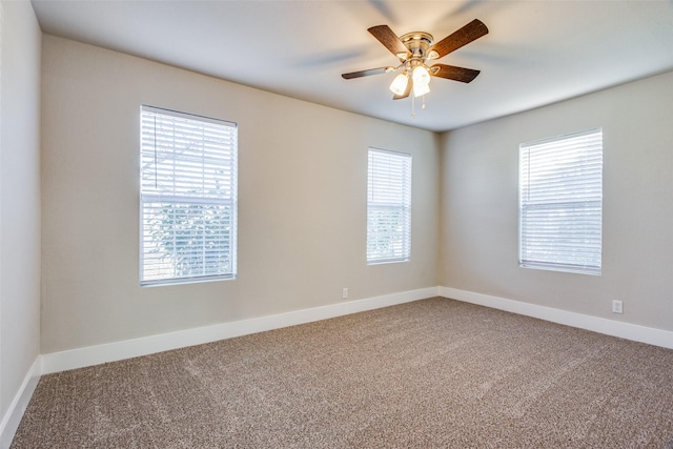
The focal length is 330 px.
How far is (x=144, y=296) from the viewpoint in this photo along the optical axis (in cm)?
288

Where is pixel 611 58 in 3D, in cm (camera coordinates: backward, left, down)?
(-278, -230, -139)

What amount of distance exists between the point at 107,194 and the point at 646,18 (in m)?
4.15

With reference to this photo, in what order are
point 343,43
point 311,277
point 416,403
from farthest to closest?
point 311,277
point 343,43
point 416,403

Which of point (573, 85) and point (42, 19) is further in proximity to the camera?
point (573, 85)

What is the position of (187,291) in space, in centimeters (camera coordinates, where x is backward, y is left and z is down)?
(-309, 138, 63)

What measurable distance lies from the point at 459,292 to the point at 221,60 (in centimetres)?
427

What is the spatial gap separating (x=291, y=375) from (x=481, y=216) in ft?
11.3

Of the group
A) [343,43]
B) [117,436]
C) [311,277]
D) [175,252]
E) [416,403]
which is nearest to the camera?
[117,436]

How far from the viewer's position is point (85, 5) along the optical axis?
7.10ft

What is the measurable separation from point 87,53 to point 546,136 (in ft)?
15.3

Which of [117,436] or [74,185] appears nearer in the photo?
[117,436]

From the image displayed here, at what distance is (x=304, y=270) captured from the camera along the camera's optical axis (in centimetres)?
384

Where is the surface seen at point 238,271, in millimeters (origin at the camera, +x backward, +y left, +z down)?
(-3373, 998, 481)

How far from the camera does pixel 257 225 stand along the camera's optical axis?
3.49 meters

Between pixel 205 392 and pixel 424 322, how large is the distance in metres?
2.48

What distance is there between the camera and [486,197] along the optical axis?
462 centimetres

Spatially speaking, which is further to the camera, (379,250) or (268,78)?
(379,250)

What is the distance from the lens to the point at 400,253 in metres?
4.82

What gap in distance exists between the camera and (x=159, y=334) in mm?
2939

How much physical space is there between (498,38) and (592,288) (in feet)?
9.21

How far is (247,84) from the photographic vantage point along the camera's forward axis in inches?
133

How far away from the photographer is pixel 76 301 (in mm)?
2613
